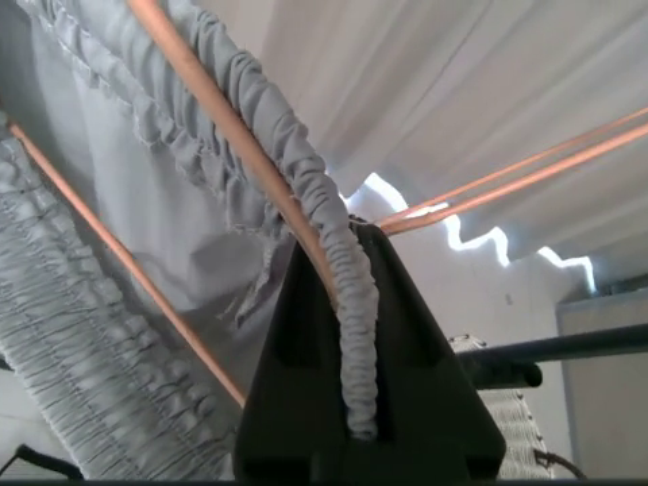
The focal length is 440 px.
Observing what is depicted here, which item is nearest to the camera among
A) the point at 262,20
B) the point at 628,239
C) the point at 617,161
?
the point at 262,20

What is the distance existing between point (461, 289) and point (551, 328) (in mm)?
366

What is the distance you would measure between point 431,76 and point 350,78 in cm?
16.6

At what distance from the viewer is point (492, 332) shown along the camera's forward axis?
4.507 feet

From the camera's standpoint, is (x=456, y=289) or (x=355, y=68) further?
(x=456, y=289)

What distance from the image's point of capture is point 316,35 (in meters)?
0.869

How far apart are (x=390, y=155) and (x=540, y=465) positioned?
0.724m

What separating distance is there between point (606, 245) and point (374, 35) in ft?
3.525

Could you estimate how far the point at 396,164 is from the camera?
120.6cm

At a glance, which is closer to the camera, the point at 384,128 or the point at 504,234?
the point at 384,128

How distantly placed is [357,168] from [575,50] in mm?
545

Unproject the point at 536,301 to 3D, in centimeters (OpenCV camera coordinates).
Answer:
(70.2, 19.5, 147.5)

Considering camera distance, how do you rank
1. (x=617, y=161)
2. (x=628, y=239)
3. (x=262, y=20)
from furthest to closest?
(x=628, y=239), (x=617, y=161), (x=262, y=20)

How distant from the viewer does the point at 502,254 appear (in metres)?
1.478

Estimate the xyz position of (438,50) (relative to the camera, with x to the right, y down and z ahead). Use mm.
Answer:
(216, -367, 839)

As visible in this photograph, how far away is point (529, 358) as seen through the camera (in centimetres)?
43.2

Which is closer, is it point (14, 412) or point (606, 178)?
point (14, 412)

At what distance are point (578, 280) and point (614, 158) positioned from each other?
2.173 ft

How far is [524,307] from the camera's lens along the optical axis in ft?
4.751

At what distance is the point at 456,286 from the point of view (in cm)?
137.5

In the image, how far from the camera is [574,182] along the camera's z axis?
1.140m

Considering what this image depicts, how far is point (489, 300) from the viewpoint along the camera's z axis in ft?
4.612

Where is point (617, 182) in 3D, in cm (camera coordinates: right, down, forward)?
(72.7, -14.9, 111.0)
